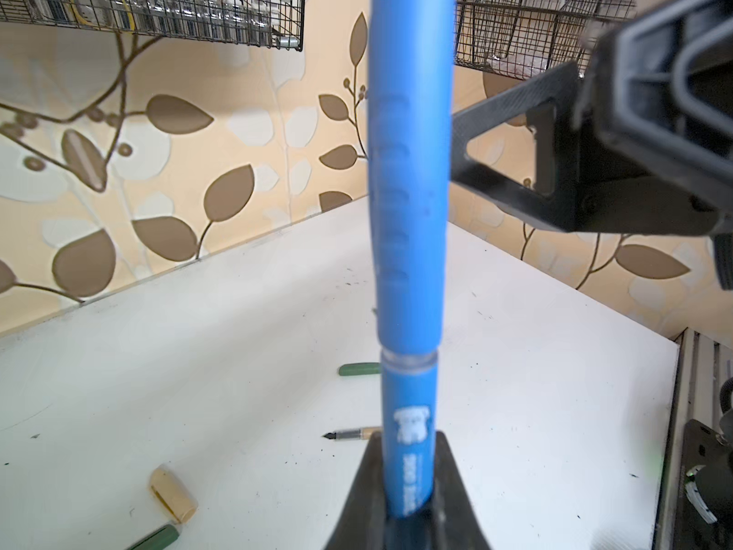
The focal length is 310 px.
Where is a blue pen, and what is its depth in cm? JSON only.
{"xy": [413, 27], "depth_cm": 3.9}
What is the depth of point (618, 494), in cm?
33.9
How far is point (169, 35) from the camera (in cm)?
29.4
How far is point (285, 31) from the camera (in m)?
0.364
